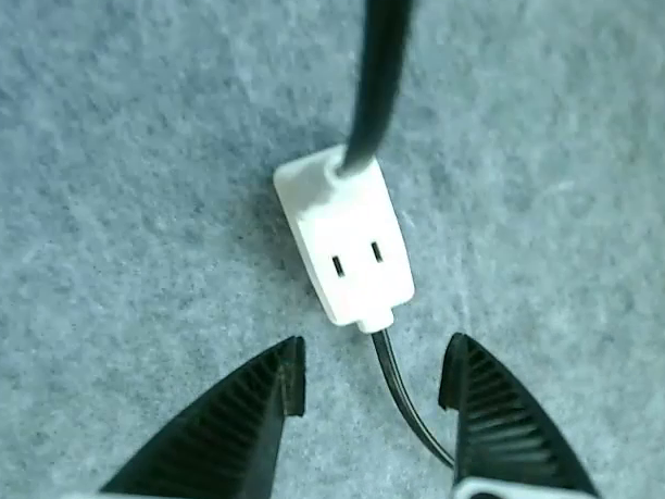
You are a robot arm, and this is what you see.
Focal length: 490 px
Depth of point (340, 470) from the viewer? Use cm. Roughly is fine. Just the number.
20
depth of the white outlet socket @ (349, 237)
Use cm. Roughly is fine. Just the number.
16
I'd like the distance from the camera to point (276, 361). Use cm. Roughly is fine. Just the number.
12
